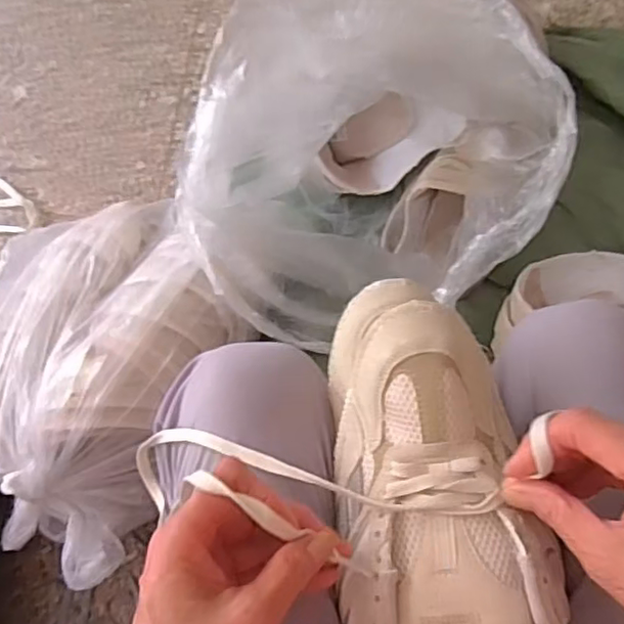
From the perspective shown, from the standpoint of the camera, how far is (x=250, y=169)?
0.63 m

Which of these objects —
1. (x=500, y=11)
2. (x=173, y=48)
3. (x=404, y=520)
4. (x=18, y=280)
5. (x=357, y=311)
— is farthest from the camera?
(x=173, y=48)

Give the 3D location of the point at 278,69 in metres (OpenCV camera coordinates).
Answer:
(-0.029, -0.221, 0.604)

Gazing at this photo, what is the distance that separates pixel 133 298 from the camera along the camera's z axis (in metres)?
0.69

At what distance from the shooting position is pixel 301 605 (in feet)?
1.16

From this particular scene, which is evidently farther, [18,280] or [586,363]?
[18,280]

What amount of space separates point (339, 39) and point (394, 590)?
47.7cm

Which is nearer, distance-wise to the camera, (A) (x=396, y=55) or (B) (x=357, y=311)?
(B) (x=357, y=311)

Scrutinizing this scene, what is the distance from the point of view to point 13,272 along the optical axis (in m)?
0.80

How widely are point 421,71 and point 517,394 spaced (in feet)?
1.27

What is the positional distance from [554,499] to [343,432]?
0.13 m

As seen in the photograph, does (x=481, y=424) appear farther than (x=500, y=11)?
No

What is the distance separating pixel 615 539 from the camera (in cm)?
27.0

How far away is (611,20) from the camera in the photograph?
893 mm

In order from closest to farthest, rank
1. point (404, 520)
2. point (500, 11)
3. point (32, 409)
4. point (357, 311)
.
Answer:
point (404, 520) → point (357, 311) → point (500, 11) → point (32, 409)

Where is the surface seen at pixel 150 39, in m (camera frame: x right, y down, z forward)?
(-0.235, -0.398, 0.986)

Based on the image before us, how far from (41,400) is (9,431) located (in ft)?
0.17

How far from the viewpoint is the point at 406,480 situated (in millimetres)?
336

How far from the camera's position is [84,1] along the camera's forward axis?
1.01m

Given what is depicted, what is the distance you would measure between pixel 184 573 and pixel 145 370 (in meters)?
0.40

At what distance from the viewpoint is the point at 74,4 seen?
1016mm

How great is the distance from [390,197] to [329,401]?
0.43 m

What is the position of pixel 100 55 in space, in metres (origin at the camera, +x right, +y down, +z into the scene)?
(-0.310, -0.375, 0.990)
